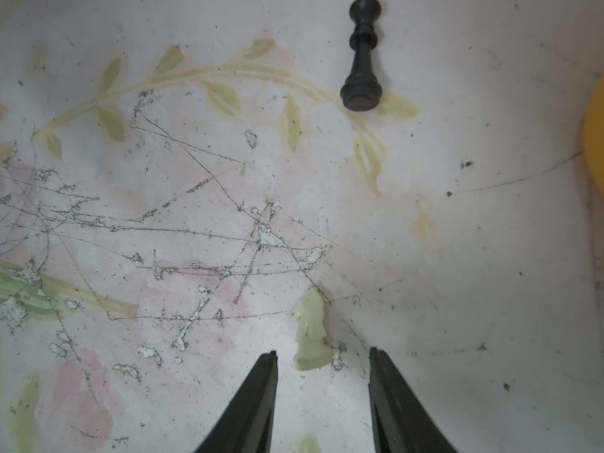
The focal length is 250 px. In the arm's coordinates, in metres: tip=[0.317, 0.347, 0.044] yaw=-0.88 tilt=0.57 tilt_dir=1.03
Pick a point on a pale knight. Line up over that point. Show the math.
Pale knight: pixel (312, 333)
Where the gripper would land: (329, 344)
Error right in the picture ≈ -0.008 m
Error up in the picture ≈ 0.004 m
Picture right, in the arm's axes = (cos(yaw), sin(yaw)) = (cos(-0.88), sin(-0.88)) = (0.637, -0.771)
Picture up, in the arm's axes = (-sin(yaw), cos(yaw)) = (0.771, 0.637)
Move = error right × picture right + error up × picture up = -0.008 × (0.637, -0.771) + 0.004 × (0.771, 0.637) = (-0.002, 0.009) m
Goal = tip + move = (0.317, 0.347) + (-0.002, 0.009) = (0.315, 0.356) m
Distance to move = √((-0.002)² + 0.009²) = 0.009 m
Lined up to begin with (within 0.02 m)? 0.009 < 0.02, so yes
